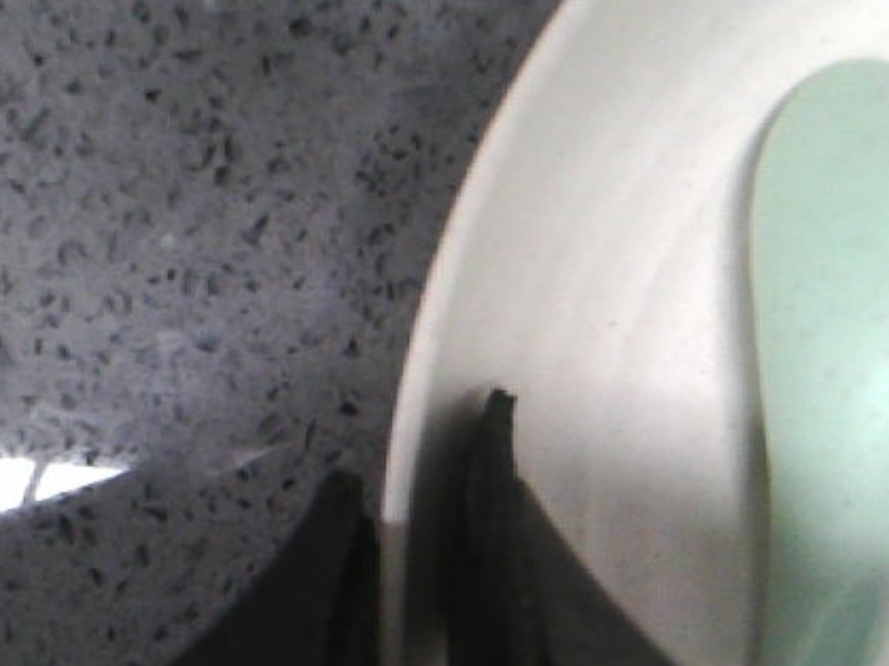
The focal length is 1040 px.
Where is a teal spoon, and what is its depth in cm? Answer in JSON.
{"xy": [883, 264], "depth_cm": 14.8}
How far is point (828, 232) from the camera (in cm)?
14.7
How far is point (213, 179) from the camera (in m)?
0.14
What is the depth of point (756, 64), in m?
0.14
